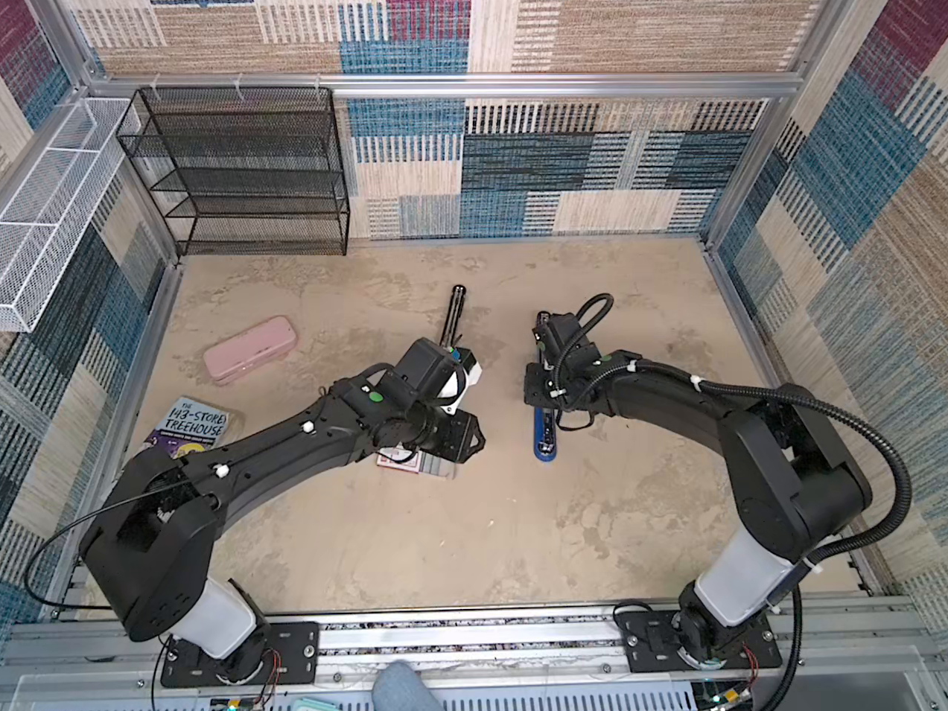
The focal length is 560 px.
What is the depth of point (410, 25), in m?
0.91
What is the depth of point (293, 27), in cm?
90.6
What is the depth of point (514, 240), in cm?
128.4
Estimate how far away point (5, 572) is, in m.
0.76
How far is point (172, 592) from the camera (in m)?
0.44
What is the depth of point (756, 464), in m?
0.48
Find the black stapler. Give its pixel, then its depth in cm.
(458, 293), 111.9 cm
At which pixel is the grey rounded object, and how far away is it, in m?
(401, 695), 0.689 m
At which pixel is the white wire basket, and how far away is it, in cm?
(7, 278), 71.8 cm
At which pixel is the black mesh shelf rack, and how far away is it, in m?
(231, 170), 1.125 m
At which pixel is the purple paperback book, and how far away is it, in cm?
(189, 426), 93.5 cm
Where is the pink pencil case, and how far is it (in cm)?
(226, 359), 101.8 cm
